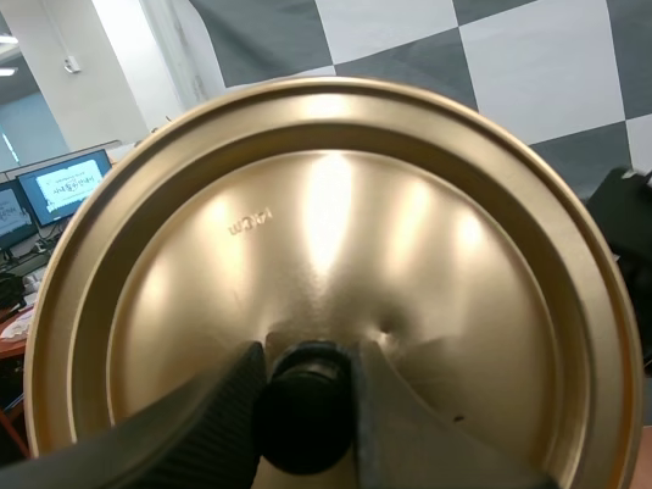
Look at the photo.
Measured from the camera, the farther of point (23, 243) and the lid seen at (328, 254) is point (23, 243).
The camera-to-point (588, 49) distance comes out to fifty-two centimetres.
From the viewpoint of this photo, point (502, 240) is fourteen centimetres away.
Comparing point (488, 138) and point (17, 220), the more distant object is point (17, 220).
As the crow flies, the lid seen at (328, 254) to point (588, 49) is fifty-four centimetres.
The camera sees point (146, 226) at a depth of fifteen centimetres.
